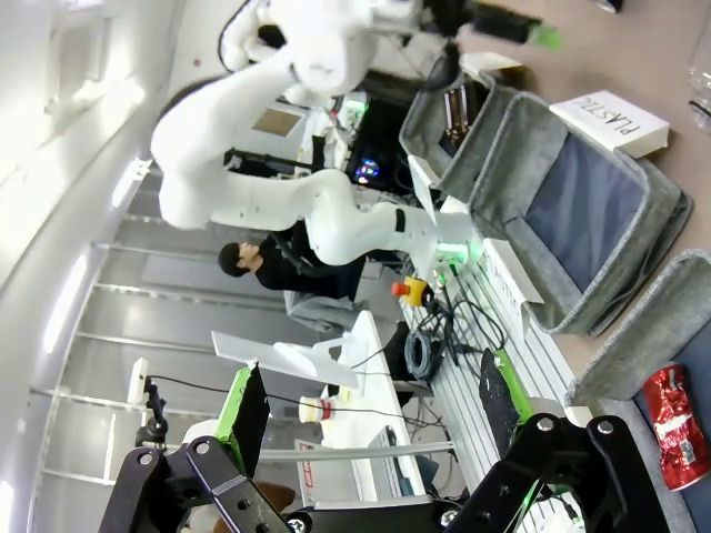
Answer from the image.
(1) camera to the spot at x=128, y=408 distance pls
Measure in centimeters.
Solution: 240.8 cm.
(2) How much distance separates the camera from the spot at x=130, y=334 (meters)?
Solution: 2.882 m.
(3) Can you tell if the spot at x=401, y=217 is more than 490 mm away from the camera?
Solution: Yep.
